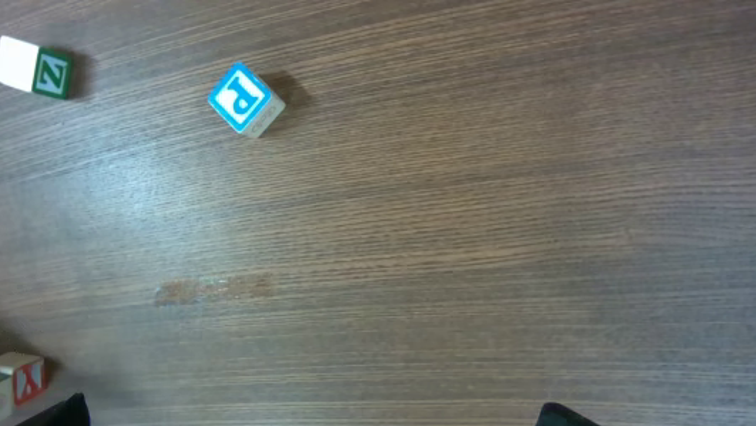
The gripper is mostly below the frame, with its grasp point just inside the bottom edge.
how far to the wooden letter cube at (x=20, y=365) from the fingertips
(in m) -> Roughly 0.330 m.
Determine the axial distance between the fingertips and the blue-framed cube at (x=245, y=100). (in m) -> Roughly 0.207 m.
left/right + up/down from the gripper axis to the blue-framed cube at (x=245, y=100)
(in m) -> Left 0.040 m, up 0.042 m.
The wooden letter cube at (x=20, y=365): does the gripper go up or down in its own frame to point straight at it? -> Down.
